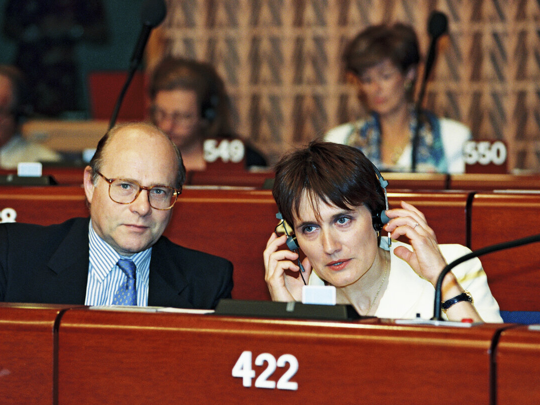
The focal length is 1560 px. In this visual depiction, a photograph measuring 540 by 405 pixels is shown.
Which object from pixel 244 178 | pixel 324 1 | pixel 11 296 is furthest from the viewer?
pixel 324 1

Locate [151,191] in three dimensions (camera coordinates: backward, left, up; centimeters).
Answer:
(-421, 32, 3)

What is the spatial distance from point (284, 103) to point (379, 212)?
19.2 feet

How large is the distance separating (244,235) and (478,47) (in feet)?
16.3

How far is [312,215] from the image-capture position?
12.0 feet

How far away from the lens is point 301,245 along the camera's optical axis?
375 centimetres

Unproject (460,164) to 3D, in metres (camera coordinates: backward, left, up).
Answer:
(-7.28, -0.89, 0.17)

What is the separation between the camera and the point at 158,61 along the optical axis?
390 inches

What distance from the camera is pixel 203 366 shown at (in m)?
2.29

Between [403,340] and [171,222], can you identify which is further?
[171,222]

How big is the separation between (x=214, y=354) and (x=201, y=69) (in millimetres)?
5712

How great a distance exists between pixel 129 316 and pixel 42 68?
910 cm

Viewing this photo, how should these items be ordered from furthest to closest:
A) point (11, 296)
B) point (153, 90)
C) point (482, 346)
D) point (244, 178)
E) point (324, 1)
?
point (324, 1) → point (153, 90) → point (244, 178) → point (11, 296) → point (482, 346)

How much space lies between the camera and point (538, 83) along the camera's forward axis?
8.97 meters

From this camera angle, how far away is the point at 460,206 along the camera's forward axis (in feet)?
13.4

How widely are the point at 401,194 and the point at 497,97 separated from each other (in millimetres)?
5020

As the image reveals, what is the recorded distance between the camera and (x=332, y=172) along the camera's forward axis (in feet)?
11.9

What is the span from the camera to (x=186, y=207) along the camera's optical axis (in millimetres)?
4522

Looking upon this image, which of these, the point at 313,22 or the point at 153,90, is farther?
the point at 313,22

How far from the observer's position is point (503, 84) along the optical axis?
9095mm

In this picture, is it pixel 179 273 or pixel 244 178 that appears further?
pixel 244 178

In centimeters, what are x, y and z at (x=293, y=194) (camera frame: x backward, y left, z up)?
(-370, -6, 2)

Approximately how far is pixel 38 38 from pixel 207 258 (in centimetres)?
728
